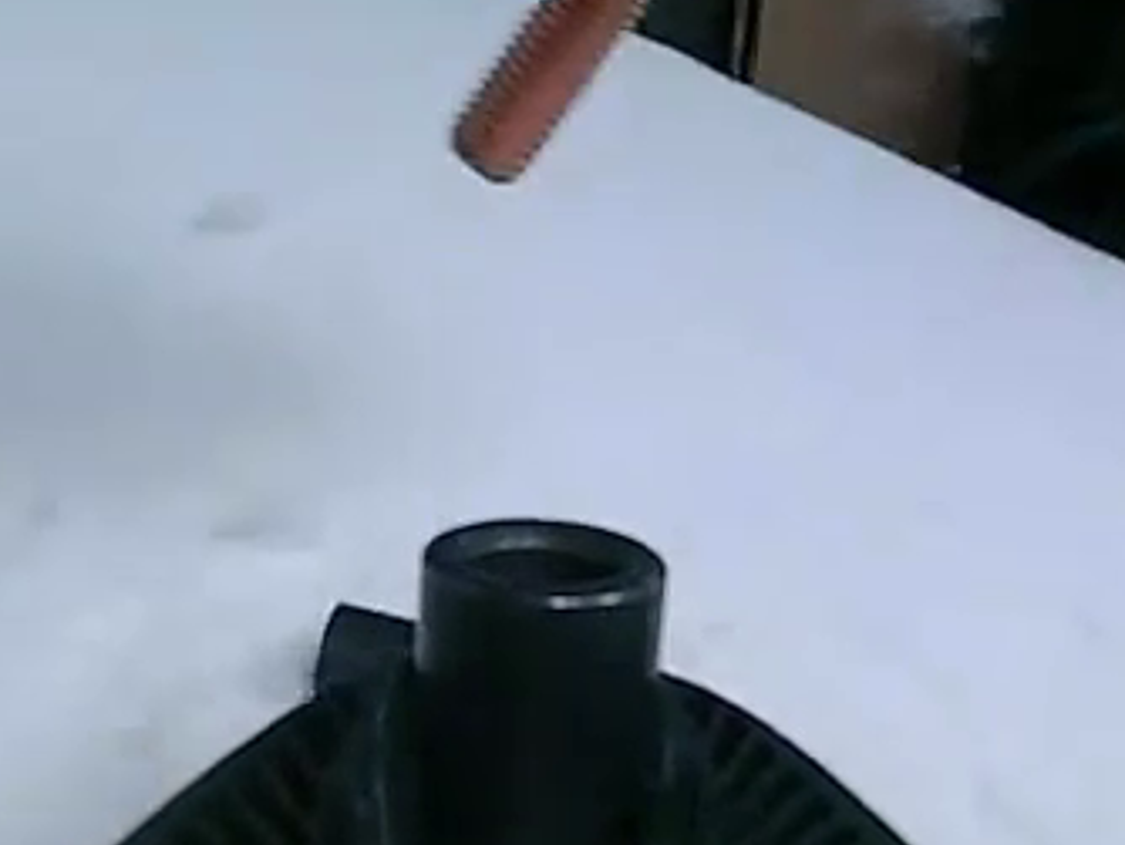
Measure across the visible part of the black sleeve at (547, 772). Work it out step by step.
Physical span ≈ 2.1 cm
Edges: (411, 767), (663, 778)
Span in the image = √((663 - 411)² + (778 - 767)²) = 252 px
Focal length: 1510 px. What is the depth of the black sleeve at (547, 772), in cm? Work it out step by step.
Distance from the camera = focal length × physical span / span in the image = 1510 × 2.1 / 252 = 12.6 cm
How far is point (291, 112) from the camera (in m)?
0.448
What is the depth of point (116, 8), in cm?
48.6
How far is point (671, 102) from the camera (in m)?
0.500
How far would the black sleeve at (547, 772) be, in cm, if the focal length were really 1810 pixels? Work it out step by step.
Distance from the camera = focal length × physical span / span in the image = 1810 × 2.1 / 252 = 15.1 cm
